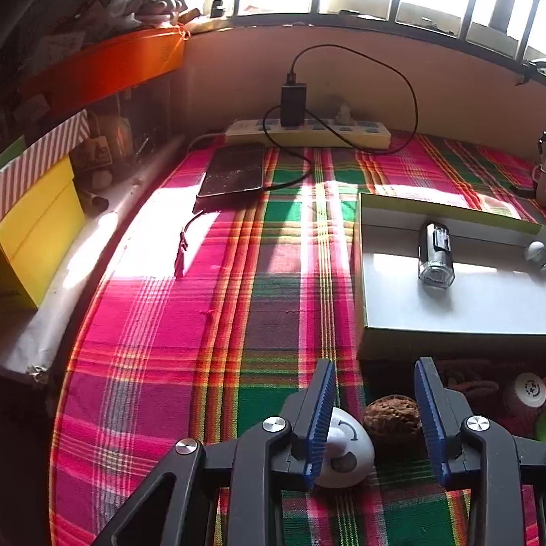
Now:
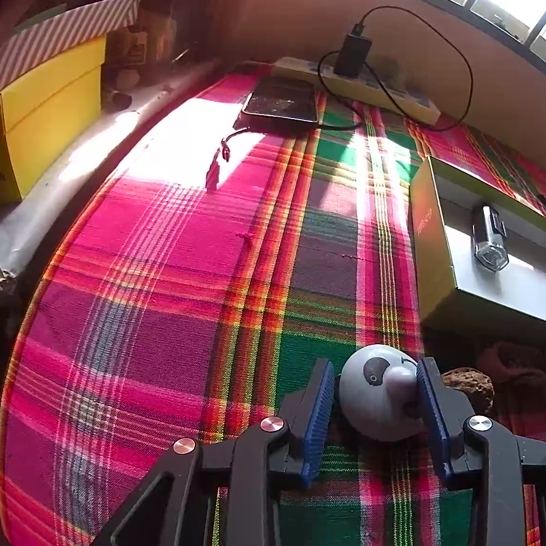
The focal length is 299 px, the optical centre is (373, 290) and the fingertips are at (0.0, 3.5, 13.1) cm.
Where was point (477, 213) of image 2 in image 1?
[422, 233]
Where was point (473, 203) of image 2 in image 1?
[419, 223]
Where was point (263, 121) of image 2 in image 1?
[216, 200]
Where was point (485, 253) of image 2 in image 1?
[429, 273]
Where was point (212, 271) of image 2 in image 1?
[185, 346]
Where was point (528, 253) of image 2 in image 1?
[491, 255]
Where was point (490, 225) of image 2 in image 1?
[432, 244]
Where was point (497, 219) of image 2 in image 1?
[442, 235]
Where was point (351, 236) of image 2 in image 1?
[294, 292]
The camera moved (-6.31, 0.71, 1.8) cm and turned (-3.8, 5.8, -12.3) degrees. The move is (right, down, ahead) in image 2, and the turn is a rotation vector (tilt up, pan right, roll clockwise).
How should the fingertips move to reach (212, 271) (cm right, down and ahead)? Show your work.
Match in image 1: (185, 346)
Lens distortion: too large to triangulate
Estimated depth ≈ 13.8 cm
Right of the camera ≈ -8.3 cm
Down from the camera ≈ -1.0 cm
From the fingertips = (right, down, depth) - fingertips = (-8.3, -1.0, 13.8) - (0.0, 3.5, 13.1) = (-8.3, -4.5, 0.7) cm
Would the fingertips close on that exact spot? no
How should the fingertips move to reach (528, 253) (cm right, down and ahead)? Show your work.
Match in image 1: (491, 255)
Lens distortion: too large to triangulate
Estimated depth ≈ 27.6 cm
Right of the camera ≈ 15.9 cm
Down from the camera ≈ -3.9 cm
From the fingertips = (right, down, depth) - fingertips = (15.9, -3.9, 27.6) - (0.0, 3.5, 13.1) = (15.9, -7.4, 14.5) cm
Would the fingertips close on that exact spot? no
